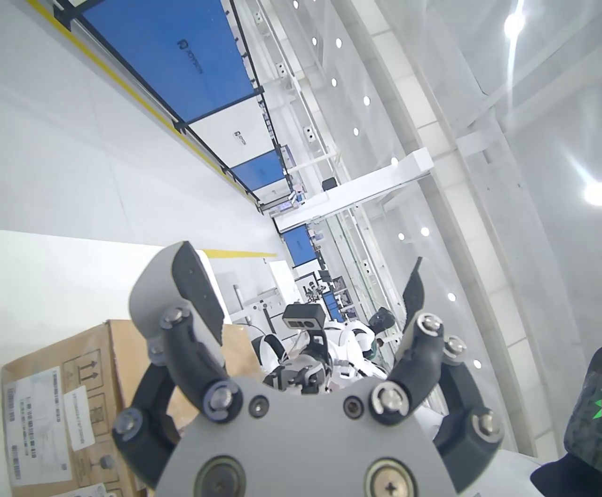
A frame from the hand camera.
what is distance of the point at (276, 209) to the camera
Report lengths in m.
Answer:
About 7.03 m
For the point at (373, 10) and the point at (75, 321), which is farther from the camera?
Answer:
The point at (373, 10)
the point at (139, 116) further from lens than the point at (316, 235)
(yes/no)
Answer:
No
Estimate the distance between the camera and the point at (318, 67). Report lengths in m.
Answer:
About 7.07 m
